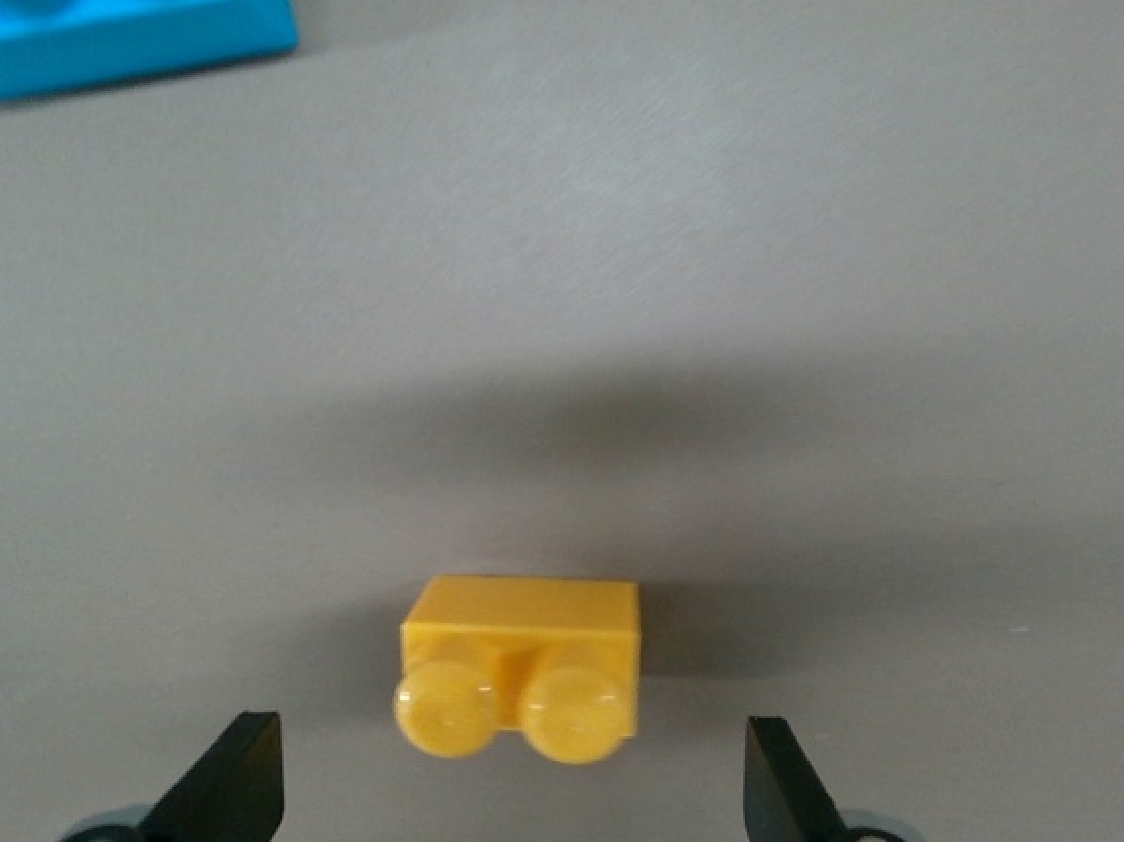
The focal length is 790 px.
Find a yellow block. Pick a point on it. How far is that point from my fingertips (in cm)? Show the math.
Where the fingertips would meet: at (517, 734), depth ≈ 16.4 cm
Yellow block: at (518, 668), depth ≈ 20.4 cm
Forward = object depth − fingertip depth = 20.4 − 16.4 = 4.0 cm
Right of the fingertips ≈ -0.2 cm
Down from the fingertips ≈ -0.2 cm
Straight-line distance = √(forward² + right² + down²) = √(4.0² + (-0.2)² + (-0.2)²) = 4.0 cm
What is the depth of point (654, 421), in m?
0.23
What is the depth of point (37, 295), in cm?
23.2
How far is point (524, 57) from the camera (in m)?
0.21
